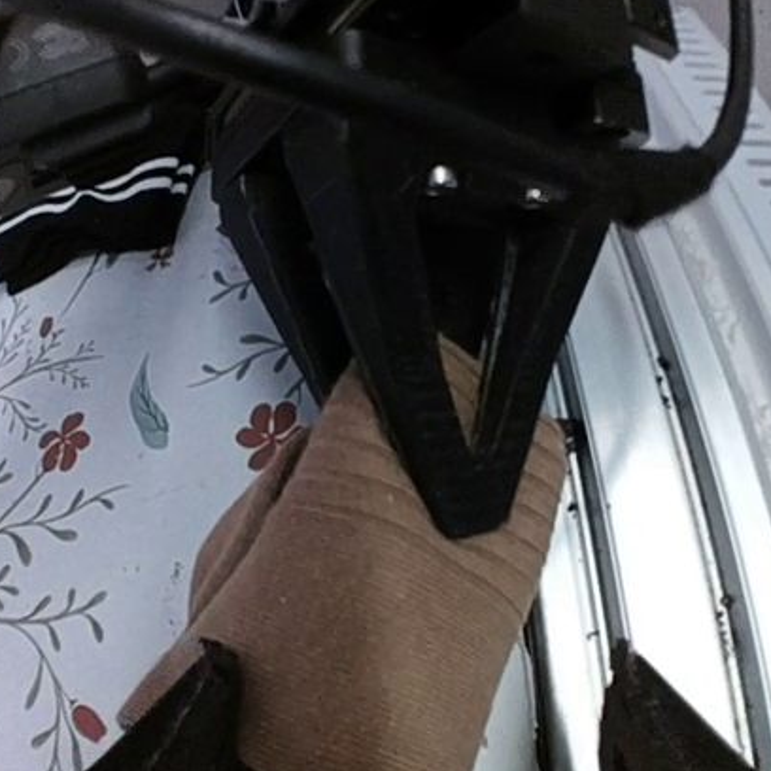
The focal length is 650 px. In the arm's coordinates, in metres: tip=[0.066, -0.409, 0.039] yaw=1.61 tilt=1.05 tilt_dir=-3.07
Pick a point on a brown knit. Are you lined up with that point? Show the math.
Brown knit: pixel (371, 626)
Spot straight below the gripper: (423, 687)
Offset right in the picture ≈ -0.008 m
Offset up in the picture ≈ 0.008 m
Picture right, in the arm's axes = (cos(yaw), sin(yaw)) = (cos(1.61), sin(1.61)) = (-0.039, 0.999)
Picture up, in the arm's axes = (-sin(yaw), cos(yaw)) = (-0.999, -0.039)
Move = offset right × picture right + offset up × picture up = -0.008 × (-0.039, 0.999) + 0.008 × (-0.999, -0.039) = (-0.008, -0.008) m
New position = tip + move = (0.066, -0.409) + (-0.008, -0.008) = (0.058, -0.417) m
Distance to move = √((-0.008)² + (-0.008)²) = 0.011 m
Lined up (within 0.02 m)? 0.011 < 0.02, so yes
